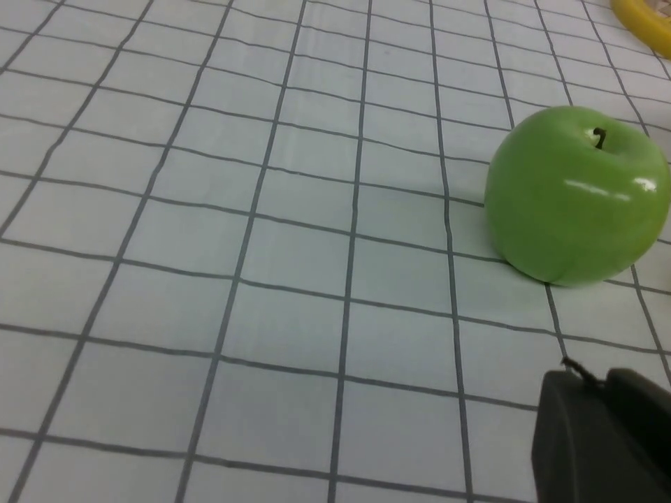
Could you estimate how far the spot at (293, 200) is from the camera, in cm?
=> It's roughly 30.4 cm from the lens.
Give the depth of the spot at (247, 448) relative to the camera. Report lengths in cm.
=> Its depth is about 21.4 cm.
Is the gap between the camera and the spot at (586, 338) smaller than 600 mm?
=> Yes
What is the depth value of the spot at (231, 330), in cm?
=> Estimated at 24.5 cm.
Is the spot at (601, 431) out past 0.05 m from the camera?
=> Yes
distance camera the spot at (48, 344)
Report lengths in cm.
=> 22.7 cm, roughly.
